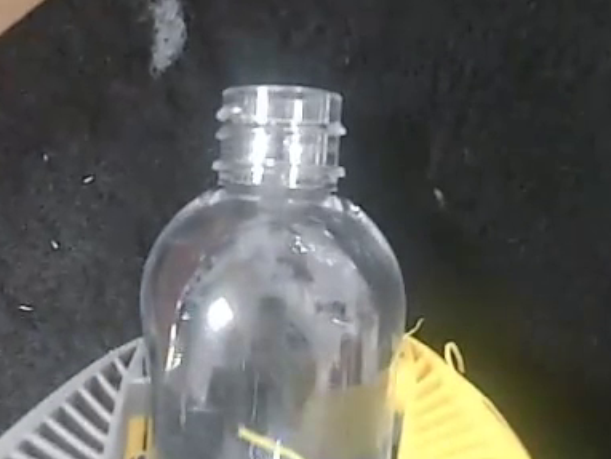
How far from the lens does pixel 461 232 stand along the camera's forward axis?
0.452 feet

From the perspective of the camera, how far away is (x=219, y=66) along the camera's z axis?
138 millimetres

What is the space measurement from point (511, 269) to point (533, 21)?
0.045 m

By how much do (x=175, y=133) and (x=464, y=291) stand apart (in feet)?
0.205

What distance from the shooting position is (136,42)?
13.9 centimetres

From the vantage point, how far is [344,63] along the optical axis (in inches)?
5.40

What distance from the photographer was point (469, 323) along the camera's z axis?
13.8 cm

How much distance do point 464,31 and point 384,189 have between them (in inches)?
1.24

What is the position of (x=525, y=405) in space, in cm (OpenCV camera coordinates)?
(4.1, 3.3, 13.9)

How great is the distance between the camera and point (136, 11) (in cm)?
13.9

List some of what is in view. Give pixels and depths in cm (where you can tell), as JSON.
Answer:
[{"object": "black desk", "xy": [597, 123], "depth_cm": 13.5}, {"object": "clear bottle", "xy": [269, 251]}]

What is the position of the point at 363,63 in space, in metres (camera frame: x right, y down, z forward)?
(0.011, -0.031, 0.137)

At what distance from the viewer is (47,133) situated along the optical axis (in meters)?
0.141

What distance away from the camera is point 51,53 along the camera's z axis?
0.140 m

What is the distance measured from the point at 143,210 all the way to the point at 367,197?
0.043 metres
